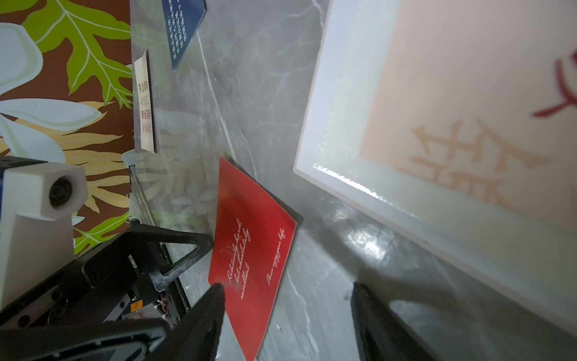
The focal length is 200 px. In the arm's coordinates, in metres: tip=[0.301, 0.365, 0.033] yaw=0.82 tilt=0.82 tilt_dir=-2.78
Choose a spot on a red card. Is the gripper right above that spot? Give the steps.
Red card: pixel (255, 226)
Where the gripper would land: (320, 272)
Offset right in the image ~ -0.058 m
Offset up in the image ~ 0.010 m
Image right, in the arm's axes = (cos(yaw), sin(yaw)) = (cos(0.82), sin(0.82)) = (0.682, 0.731)
Image up, in the arm's axes = (-sin(yaw), cos(yaw)) = (-0.731, 0.682)
Move = offset right * image right + offset up * image up = -0.058 * (0.682, 0.731) + 0.010 * (-0.731, 0.682) = (-0.047, -0.036) m
New position = tip + move = (0.301, 0.365) + (-0.047, -0.036) = (0.254, 0.329) m
Length of the move = sqrt((-0.047)**2 + (-0.036)**2) = 0.059 m
Lined up (within 0.02 m)? 0.059 >= 0.02, so no
